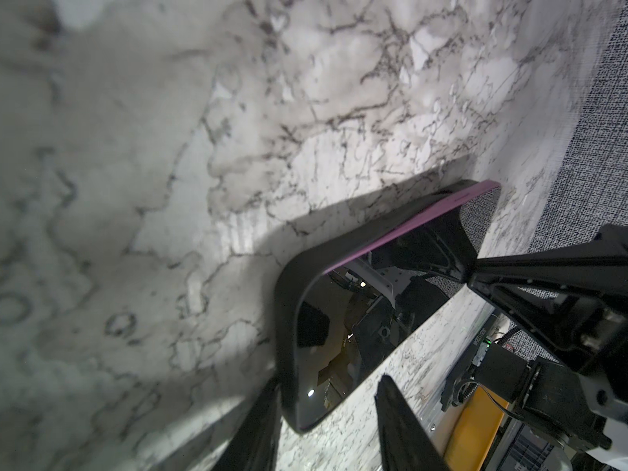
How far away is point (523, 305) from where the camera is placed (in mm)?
165

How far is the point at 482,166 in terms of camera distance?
170 mm

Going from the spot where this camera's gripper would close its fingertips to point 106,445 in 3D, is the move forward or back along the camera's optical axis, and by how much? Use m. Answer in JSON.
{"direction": "back", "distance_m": 0.032}

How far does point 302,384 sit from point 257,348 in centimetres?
2.0

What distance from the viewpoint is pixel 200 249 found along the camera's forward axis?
61mm

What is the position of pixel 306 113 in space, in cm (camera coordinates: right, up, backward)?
(-0.2, 2.9, -6.9)

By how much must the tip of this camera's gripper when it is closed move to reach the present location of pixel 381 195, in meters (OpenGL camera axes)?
(0.023, 0.068, -0.010)

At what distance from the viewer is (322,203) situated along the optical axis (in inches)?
3.26

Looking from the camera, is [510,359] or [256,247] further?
[510,359]

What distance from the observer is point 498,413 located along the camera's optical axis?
51.9 centimetres

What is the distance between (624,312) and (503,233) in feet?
0.577

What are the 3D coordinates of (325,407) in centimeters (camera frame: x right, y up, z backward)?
(0.5, -6.3, -10.2)

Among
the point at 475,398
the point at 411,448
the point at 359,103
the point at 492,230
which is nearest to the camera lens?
the point at 411,448

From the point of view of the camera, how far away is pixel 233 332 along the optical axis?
0.247 ft

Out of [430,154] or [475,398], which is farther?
[475,398]

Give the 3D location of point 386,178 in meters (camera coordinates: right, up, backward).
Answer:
(0.029, 0.021, -0.102)

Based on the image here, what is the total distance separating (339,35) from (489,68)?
110mm

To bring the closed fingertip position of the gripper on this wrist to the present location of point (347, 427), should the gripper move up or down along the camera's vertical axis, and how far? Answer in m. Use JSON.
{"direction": "down", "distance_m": 0.055}

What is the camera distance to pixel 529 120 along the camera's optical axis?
21.4 cm

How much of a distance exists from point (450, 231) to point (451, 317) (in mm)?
157

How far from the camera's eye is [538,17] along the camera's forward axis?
6.07 inches

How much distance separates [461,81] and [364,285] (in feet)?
0.320

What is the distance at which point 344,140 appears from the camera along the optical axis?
81 millimetres

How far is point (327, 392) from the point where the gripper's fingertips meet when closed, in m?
0.008

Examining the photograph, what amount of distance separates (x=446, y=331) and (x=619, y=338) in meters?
0.133

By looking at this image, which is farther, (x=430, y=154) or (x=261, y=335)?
(x=430, y=154)

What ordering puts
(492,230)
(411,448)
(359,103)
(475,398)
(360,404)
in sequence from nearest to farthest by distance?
(411,448)
(359,103)
(360,404)
(492,230)
(475,398)
